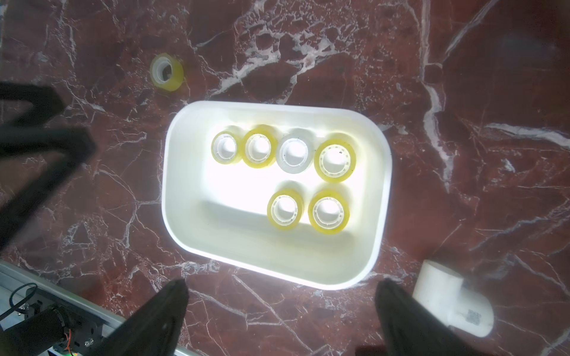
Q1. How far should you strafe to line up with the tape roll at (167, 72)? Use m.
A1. 0.178 m left

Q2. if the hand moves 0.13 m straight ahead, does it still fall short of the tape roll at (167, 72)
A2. yes

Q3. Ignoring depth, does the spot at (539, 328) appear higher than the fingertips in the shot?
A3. no

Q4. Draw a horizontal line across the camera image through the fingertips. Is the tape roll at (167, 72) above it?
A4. yes

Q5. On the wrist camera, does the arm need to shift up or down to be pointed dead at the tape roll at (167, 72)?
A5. up

